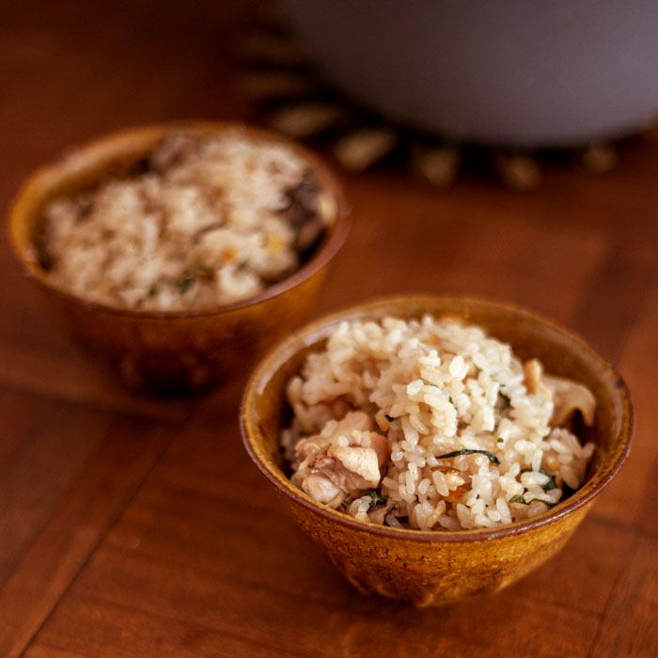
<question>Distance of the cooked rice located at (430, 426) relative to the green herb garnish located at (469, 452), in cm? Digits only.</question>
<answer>1.4</answer>
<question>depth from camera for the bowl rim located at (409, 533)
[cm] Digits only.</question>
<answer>36.4</answer>
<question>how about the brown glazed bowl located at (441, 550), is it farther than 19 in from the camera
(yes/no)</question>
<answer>No</answer>
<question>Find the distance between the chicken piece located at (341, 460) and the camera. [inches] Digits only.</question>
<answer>14.9</answer>
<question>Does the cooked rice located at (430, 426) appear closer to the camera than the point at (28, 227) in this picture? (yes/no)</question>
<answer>Yes</answer>
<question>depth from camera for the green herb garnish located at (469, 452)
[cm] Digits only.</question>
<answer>38.6</answer>
